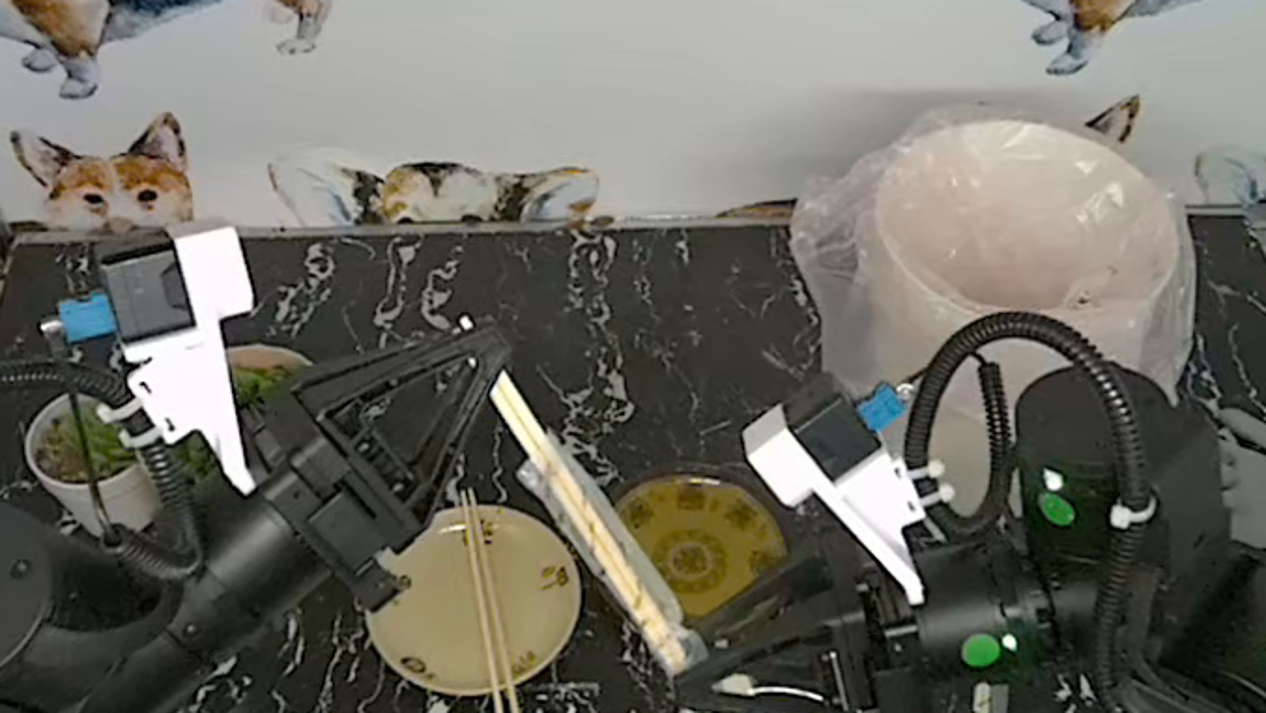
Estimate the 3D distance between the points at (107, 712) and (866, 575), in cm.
29.5
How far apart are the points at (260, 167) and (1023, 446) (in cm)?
88.7
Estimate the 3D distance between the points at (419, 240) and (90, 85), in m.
0.304
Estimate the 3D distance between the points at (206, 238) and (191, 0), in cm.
71.2
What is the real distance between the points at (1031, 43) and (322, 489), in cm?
87.6
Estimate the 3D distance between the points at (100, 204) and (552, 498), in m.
0.858
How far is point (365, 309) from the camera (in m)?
1.189
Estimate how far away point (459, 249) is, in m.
1.237
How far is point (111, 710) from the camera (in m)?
0.480
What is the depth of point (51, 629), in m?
0.414
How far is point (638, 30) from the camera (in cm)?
114.7
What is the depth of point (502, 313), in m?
1.186
